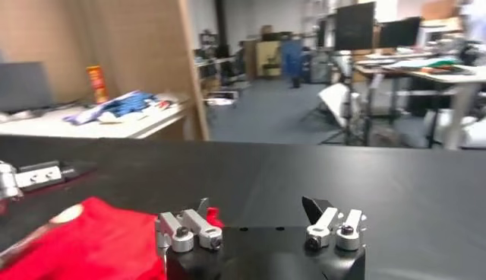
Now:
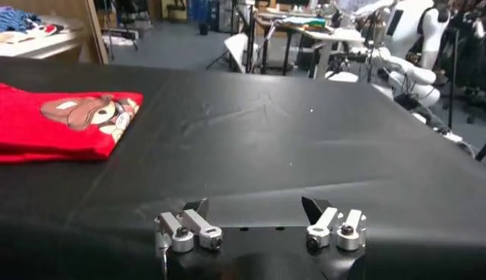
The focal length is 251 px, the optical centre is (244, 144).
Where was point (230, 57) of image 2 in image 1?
[326, 109]
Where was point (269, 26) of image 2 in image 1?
[372, 73]
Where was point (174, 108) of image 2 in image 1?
[278, 214]
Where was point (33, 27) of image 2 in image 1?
[149, 105]
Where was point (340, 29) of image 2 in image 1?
[483, 67]
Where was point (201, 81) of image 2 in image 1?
[311, 163]
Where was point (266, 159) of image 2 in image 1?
out of view
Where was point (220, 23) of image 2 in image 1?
[313, 74]
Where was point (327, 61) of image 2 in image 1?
[465, 108]
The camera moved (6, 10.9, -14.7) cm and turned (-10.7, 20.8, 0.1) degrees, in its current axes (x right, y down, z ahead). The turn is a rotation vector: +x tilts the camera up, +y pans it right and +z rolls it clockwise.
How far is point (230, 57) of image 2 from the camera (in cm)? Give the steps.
Match in image 1: (326, 109)
Lens distortion: small
Corrected for the turn = (326, 109) rotated by (10.7, -20.8, -0.1) degrees = (233, 62)
Disparity in y = 62 - 57 = 5 px, too small to triangulate
Depth by eye ~ 372.6 cm
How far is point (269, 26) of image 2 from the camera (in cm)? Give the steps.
Match in image 1: (372, 73)
Lens distortion: small
Corrected for the turn = (372, 73) rotated by (10.7, -20.8, -0.1) degrees = (276, 30)
Disparity in x = 276 - 269 = 7 px, too small to triangulate
Depth by eye ~ 213.5 cm
